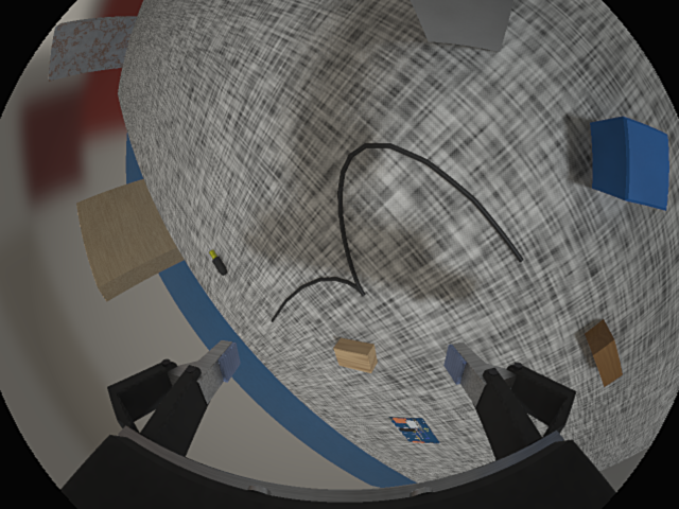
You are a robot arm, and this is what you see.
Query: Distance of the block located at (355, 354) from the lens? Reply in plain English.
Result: Maybe 20.1 centimetres.
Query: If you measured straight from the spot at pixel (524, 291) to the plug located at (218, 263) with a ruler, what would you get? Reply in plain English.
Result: Somewhere around 34.0 centimetres.
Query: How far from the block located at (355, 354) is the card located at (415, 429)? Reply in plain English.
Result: It comes to 18.1 centimetres.
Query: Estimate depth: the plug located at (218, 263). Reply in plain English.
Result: Estimated at 28.5 centimetres.
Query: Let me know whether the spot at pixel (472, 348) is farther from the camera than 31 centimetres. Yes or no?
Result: No.
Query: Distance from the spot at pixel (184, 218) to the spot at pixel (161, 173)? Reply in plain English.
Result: Estimated: 12.0 centimetres.
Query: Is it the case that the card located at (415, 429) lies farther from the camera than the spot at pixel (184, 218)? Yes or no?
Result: No.
